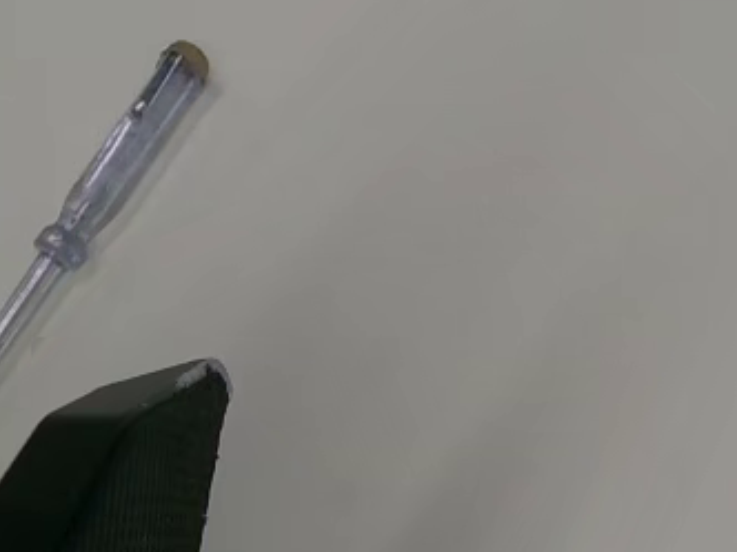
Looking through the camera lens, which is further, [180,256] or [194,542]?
[180,256]

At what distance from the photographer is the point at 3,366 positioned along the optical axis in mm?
223

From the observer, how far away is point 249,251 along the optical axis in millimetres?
237

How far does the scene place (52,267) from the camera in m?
0.233

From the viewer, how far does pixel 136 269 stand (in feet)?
0.769

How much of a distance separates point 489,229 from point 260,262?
6.4cm

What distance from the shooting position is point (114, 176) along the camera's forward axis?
9.54 inches

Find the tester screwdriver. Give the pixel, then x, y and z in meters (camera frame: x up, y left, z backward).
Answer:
(56, 249), at (0.007, 0.079, -0.230)

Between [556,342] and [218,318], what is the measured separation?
0.090 m

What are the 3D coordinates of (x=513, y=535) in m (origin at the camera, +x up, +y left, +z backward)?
(-0.065, -0.036, -0.210)

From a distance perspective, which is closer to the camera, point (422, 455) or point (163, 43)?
point (422, 455)

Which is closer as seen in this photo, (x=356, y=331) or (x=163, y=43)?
(x=356, y=331)

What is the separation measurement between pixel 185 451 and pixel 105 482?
21mm

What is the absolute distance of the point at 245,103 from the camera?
0.253 metres

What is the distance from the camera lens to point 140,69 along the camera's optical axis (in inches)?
10.03

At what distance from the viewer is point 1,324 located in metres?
0.227

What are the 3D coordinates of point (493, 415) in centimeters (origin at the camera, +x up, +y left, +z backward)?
(-3.7, -3.3, -22.3)

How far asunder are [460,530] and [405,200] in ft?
0.301
